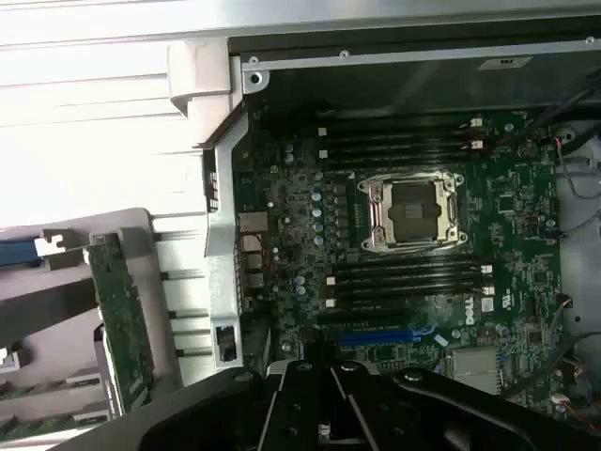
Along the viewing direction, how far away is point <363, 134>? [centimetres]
34.9 centimetres
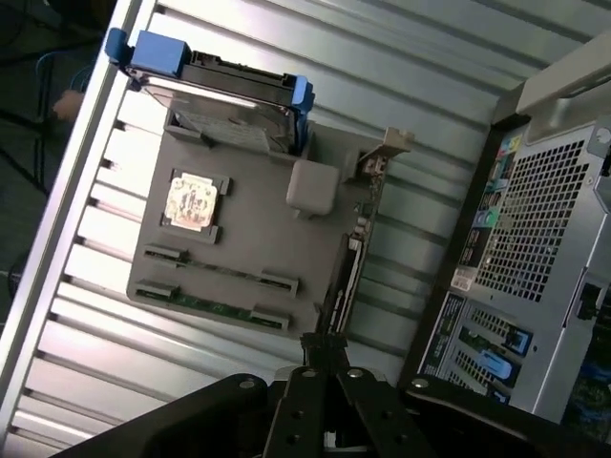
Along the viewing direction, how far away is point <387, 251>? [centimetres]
37.1 centimetres
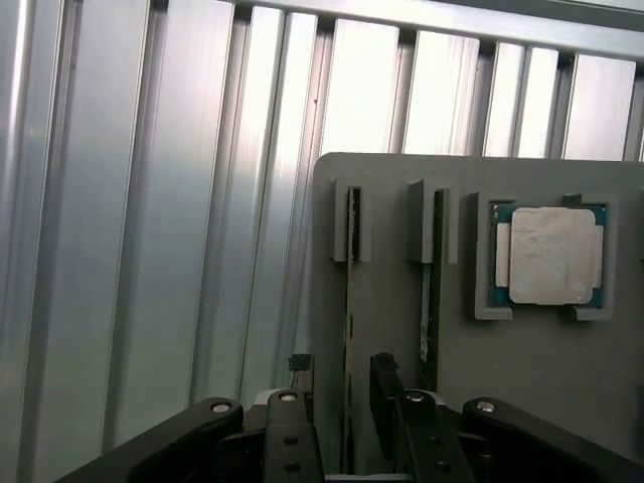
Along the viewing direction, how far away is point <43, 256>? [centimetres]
18.8 centimetres
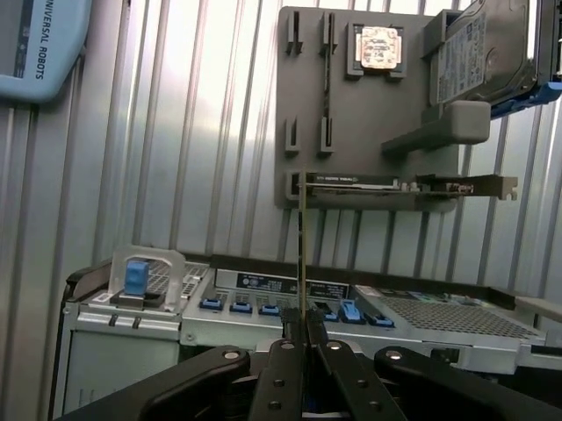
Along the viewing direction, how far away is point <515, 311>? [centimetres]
34.7 centimetres
